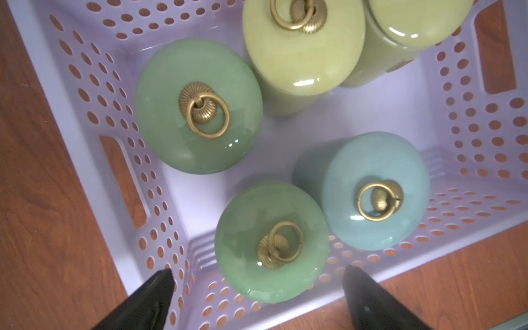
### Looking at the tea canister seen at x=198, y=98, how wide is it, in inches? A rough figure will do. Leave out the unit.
3

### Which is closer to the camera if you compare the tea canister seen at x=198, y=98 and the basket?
tea canister

